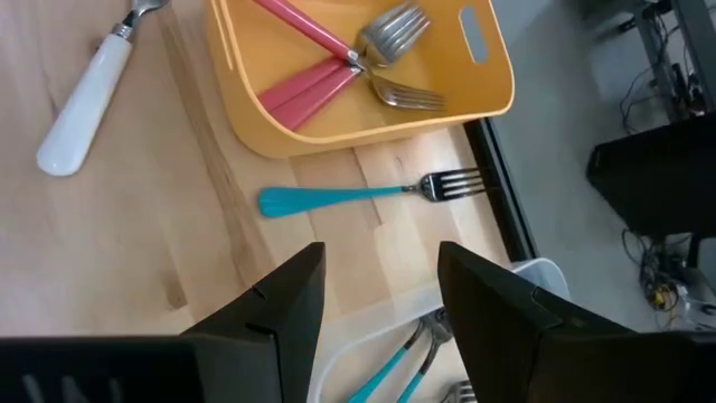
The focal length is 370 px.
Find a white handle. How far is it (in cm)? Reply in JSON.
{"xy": [63, 150], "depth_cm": 18.5}
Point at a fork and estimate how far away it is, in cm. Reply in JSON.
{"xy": [449, 185], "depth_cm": 32.0}
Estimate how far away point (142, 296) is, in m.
0.20
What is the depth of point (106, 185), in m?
0.20
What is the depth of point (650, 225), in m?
2.09
